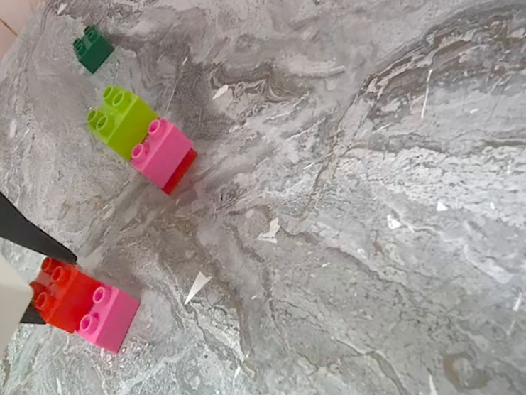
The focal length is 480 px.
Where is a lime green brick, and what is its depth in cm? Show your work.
Position in the image: (119, 123)
Endpoints: (105, 143), (136, 96)
Apparent span = √((136 - 105)² + (143 - 96)²) = 56 px
Real span ≈ 3.2 cm
Depth = focal length · real span / apparent span = 480 · 3.2 / 56 = 27.4 cm
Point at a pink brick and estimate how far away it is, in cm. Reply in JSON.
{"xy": [115, 307], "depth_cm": 27.6}
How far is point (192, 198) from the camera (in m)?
0.302
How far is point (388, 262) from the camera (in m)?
0.203
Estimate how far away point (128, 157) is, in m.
0.291
